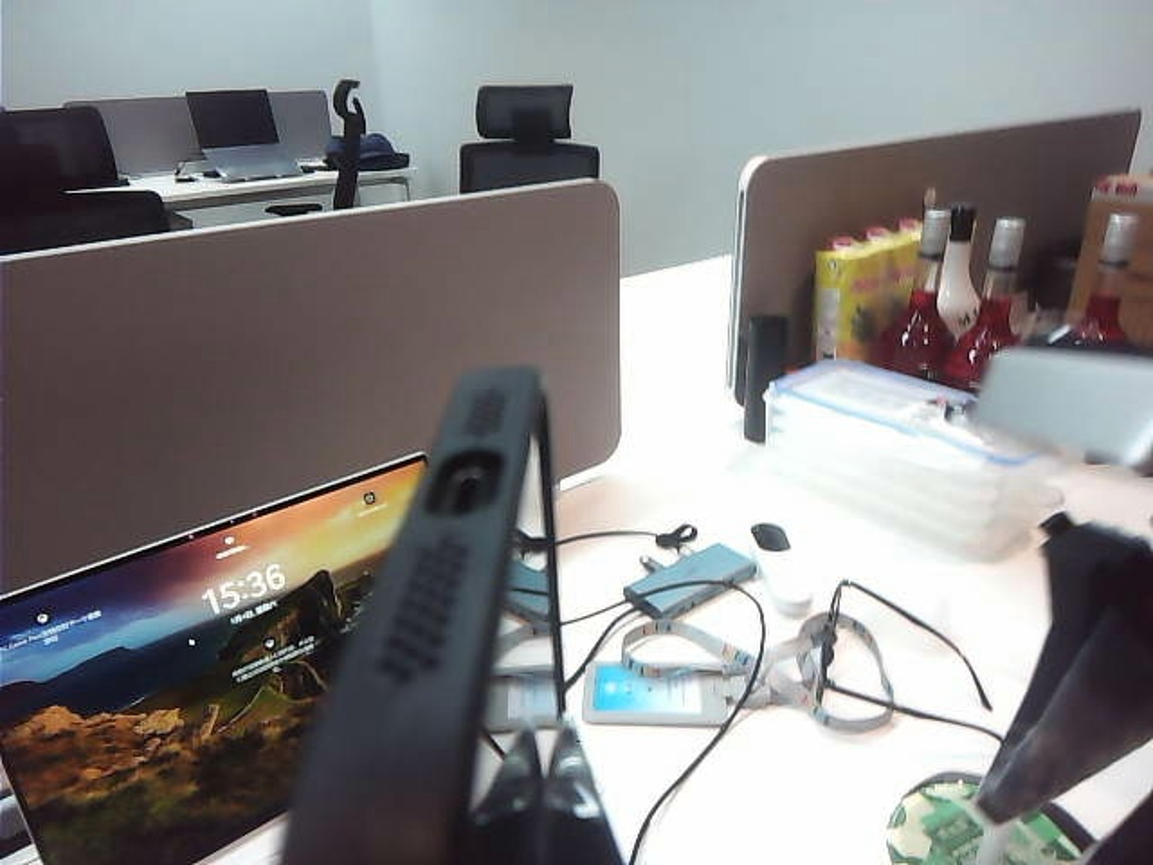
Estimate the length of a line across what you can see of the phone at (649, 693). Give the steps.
Real span ≈ 10.7 cm
Endpoints: (584, 692), (723, 696)
Apparent span = √((723 - 584)² + (696 - 692)²) = 139 px
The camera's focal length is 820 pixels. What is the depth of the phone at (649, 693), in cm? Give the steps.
Depth = focal length × real span / apparent span = 820 × 10.7 / 139 = 63.1 cm
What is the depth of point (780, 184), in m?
0.996
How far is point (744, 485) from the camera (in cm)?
95.3
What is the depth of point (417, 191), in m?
4.619
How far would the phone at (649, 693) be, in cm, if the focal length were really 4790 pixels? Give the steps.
Depth = focal length × real span / apparent span = 4790 × 10.7 / 139 = 368.7 cm
